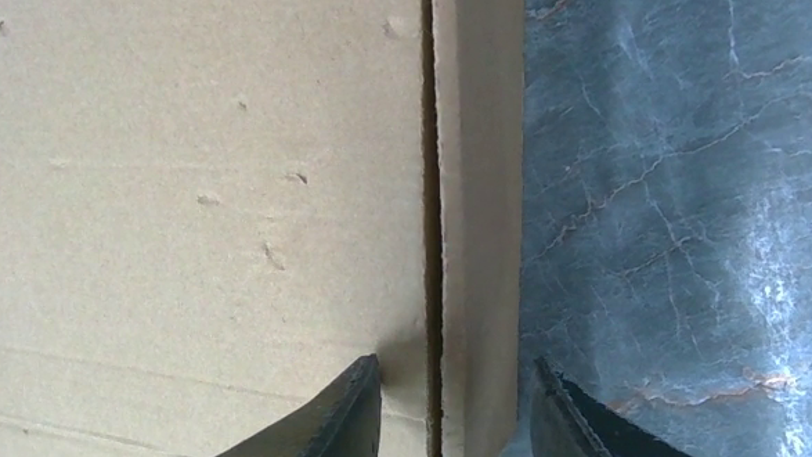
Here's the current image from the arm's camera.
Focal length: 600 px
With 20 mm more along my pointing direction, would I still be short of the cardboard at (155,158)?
yes
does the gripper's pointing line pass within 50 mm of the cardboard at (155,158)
no
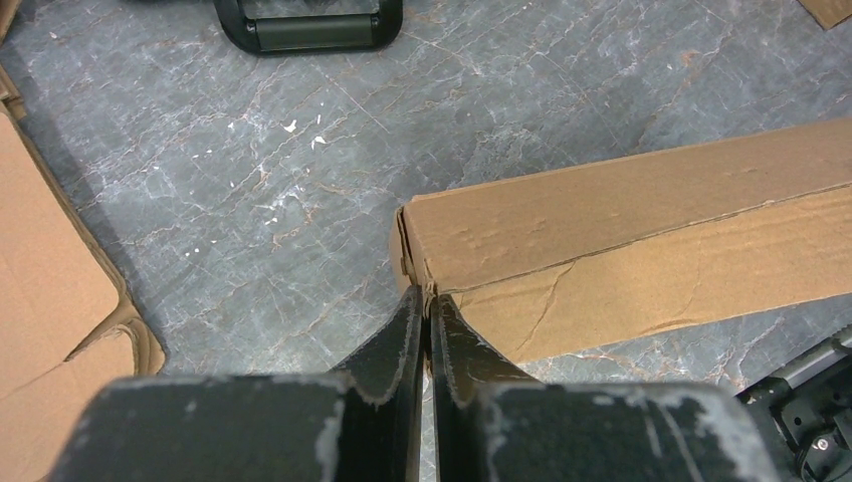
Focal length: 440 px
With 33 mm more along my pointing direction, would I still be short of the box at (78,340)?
yes
